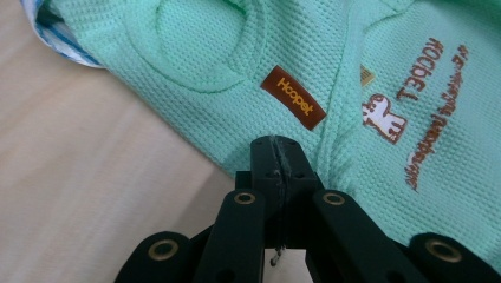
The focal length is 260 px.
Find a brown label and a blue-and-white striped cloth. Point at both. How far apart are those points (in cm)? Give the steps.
Brown label: at (280, 85), depth ≈ 12.1 cm
Blue-and-white striped cloth: at (49, 26), depth ≈ 12.2 cm
Offset across the image ≈ 11.5 cm
Depth offset = 12.2 − 12.1 = 0.1 cm
Total distance = √(offset across the image² + depth offset²) = √(11.5² + 0.1²) = 11.5 cm
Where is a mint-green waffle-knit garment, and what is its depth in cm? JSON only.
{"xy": [402, 149], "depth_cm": 12.3}
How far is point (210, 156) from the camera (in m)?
0.11
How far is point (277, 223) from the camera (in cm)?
7.6
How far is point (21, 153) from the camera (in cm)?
10.5
